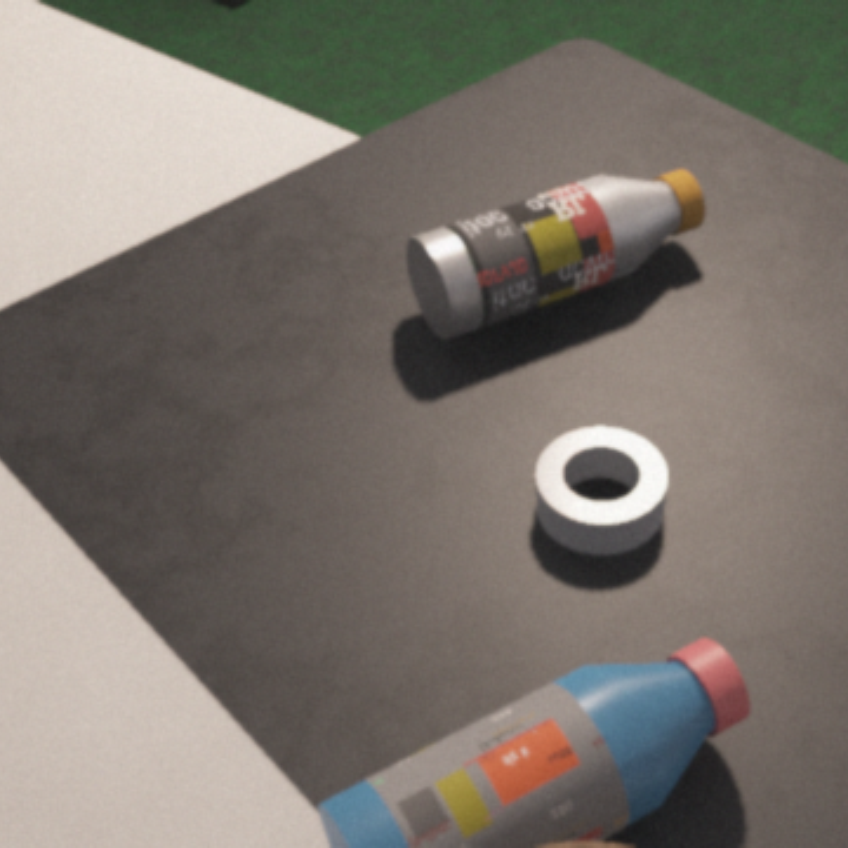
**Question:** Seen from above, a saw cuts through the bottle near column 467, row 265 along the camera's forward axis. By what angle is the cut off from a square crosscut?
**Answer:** 26 degrees

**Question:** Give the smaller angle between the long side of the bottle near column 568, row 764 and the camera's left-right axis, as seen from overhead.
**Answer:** 28 degrees

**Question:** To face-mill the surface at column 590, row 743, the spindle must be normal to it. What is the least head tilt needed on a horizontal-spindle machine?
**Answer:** 69 degrees

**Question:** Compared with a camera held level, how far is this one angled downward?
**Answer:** 44 degrees

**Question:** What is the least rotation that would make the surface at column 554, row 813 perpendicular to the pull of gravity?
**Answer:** 52 degrees

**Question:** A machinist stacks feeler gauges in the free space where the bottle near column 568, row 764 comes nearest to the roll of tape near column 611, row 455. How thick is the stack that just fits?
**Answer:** 7 cm

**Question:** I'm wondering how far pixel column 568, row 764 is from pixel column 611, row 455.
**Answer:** 17 cm

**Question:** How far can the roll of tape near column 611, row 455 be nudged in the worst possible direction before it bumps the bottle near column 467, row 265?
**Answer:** 8 cm

